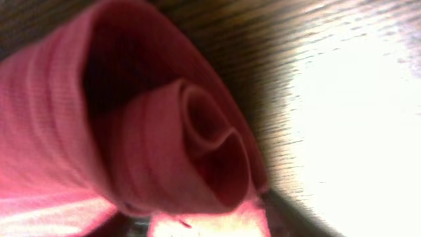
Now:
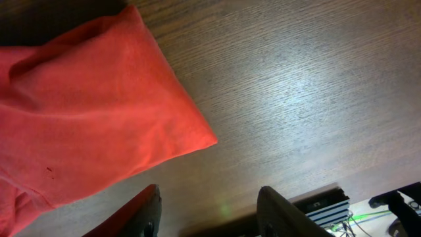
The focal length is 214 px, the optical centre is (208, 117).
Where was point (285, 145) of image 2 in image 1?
out of view
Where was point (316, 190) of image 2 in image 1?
out of view
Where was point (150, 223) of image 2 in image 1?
on the gripper
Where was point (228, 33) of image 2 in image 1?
out of view
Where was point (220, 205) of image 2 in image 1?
out of view
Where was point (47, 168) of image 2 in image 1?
out of view
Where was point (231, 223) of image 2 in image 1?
out of view
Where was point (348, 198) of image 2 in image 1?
out of view
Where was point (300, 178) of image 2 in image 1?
out of view
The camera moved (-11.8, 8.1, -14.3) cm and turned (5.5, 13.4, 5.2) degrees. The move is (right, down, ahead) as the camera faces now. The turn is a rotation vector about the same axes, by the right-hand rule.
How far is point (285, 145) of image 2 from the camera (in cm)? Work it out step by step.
Same point in image 1: out of view, so can't triangulate
Depth ≈ 28.1 cm
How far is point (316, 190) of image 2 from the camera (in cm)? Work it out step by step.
Same point in image 1: out of view, so can't triangulate
Depth ≈ 34.7 cm
